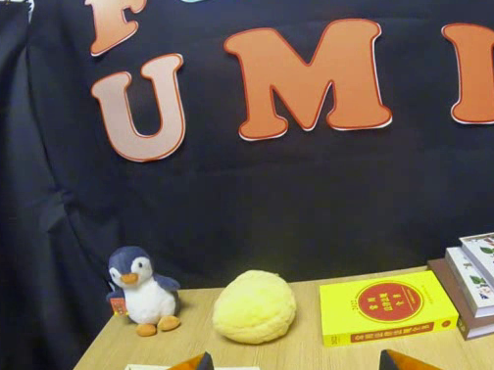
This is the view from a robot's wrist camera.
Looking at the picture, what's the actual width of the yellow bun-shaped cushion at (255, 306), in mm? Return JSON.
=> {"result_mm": 153}
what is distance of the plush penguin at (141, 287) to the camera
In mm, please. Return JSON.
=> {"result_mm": 630}
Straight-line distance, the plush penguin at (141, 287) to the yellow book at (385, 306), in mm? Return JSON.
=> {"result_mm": 508}
